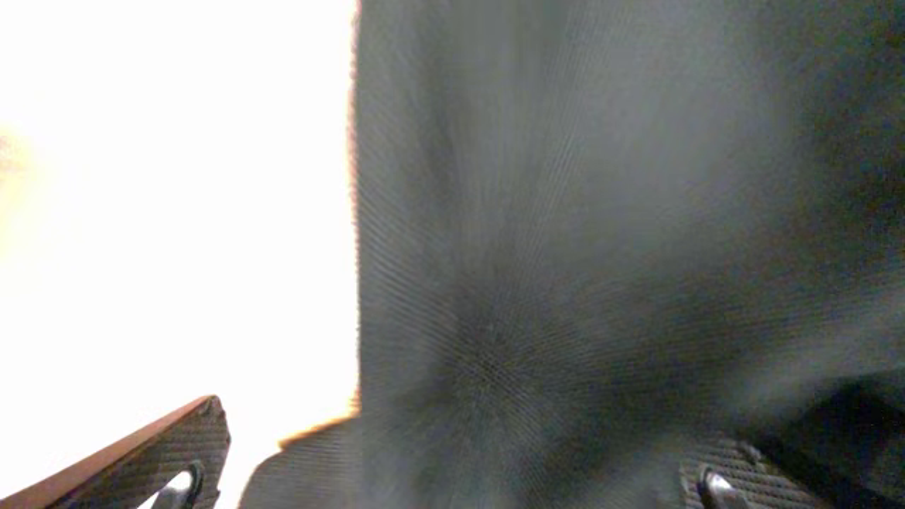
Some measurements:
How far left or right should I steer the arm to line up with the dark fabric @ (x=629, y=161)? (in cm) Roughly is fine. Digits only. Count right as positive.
3

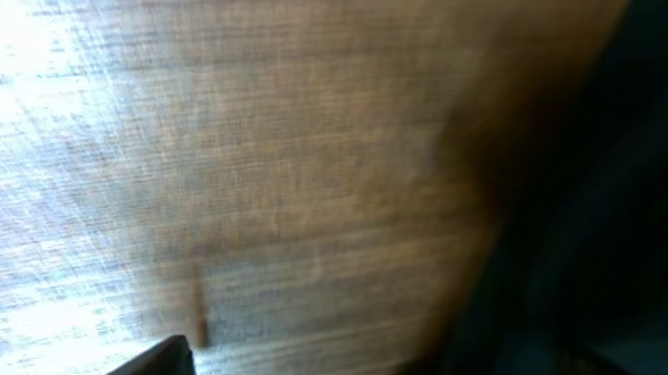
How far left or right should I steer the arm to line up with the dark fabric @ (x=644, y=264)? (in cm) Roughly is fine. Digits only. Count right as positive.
8

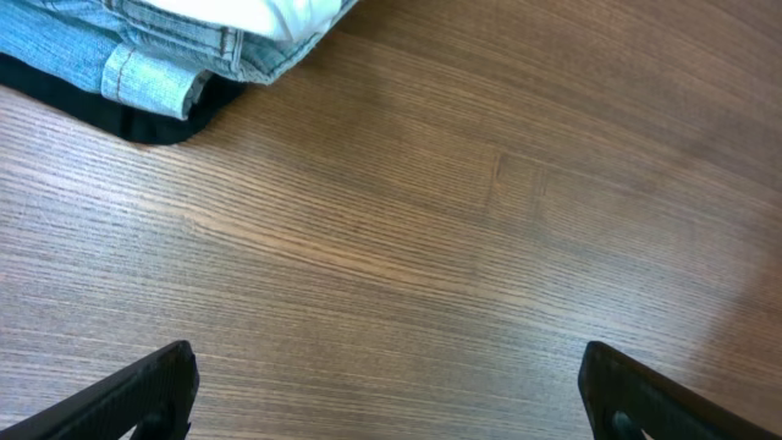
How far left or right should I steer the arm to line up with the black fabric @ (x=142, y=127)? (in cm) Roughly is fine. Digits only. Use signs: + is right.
-12

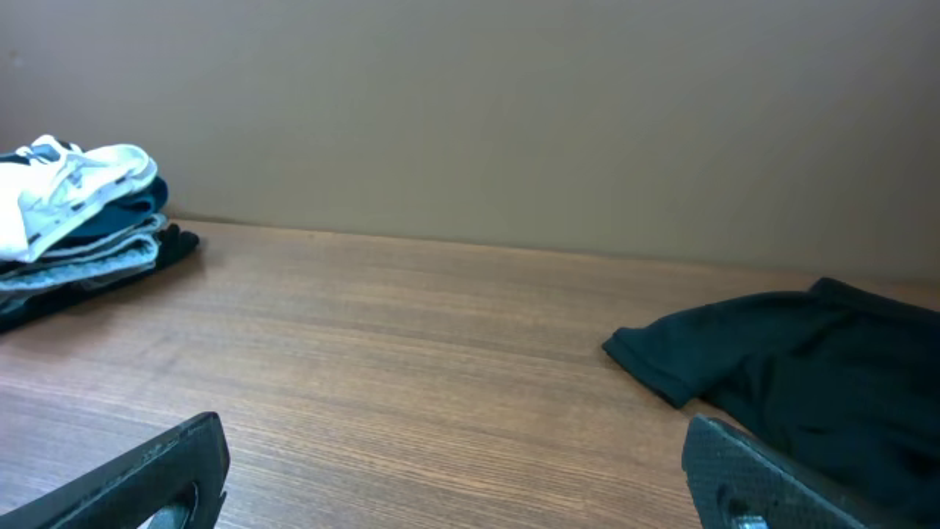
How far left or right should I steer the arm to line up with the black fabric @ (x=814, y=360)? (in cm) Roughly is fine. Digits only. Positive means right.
28

